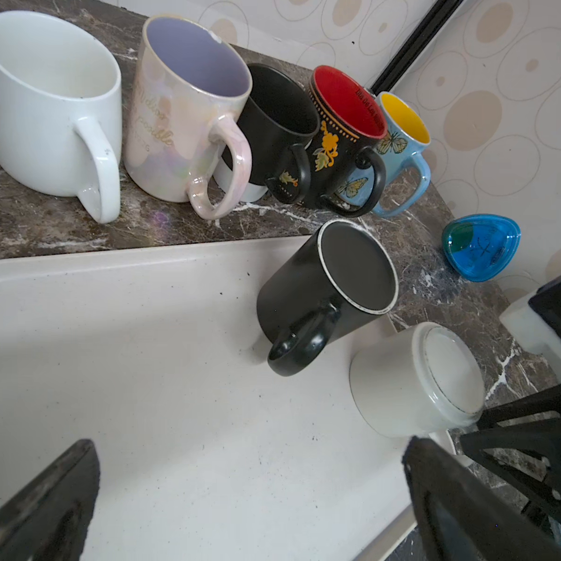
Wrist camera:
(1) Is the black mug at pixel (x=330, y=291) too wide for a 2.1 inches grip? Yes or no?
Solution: Yes
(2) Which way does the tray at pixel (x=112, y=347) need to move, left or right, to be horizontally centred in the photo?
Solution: Right
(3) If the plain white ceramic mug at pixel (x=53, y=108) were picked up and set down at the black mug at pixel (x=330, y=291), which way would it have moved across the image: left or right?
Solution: Right
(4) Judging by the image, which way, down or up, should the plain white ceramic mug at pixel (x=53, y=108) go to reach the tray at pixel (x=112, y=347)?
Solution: Down
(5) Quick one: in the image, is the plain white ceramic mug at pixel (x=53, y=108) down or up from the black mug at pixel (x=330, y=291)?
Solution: Up
